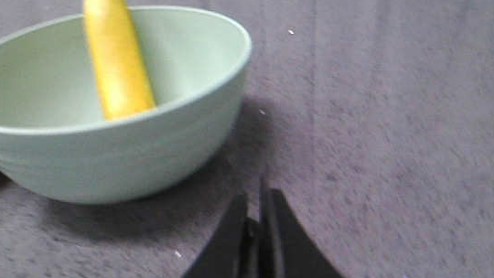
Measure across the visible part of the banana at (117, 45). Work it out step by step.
Real size ≈ 3.7 cm
Opposite edges: (90, 52), (137, 41)
Apparent size = √((137 − 90)² + (52 − 41)²) = 48 px
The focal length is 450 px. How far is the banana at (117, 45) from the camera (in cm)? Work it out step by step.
Distance from the camera = focal length × real size / apparent size = 450 × 3.7 / 48 = 34.7 cm
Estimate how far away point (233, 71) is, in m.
0.27
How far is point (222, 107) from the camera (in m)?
0.28
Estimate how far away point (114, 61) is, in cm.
35.1
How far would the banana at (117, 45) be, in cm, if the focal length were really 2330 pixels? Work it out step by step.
Distance from the camera = focal length × real size / apparent size = 2330 × 3.7 / 48 = 179.6 cm
